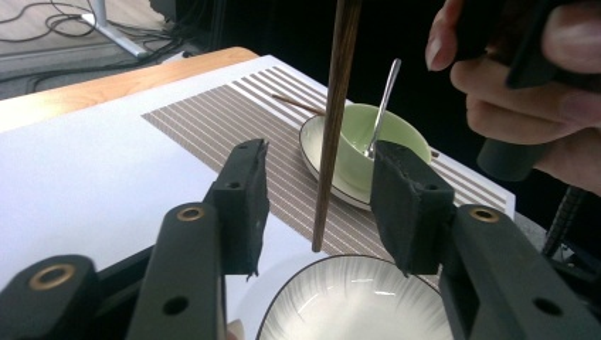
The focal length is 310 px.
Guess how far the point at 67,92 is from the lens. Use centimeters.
39.3

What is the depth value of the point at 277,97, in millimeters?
432

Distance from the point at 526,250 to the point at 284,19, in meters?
1.588

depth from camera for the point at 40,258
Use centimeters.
22.6

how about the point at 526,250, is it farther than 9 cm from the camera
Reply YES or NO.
NO

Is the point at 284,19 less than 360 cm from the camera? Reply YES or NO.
YES

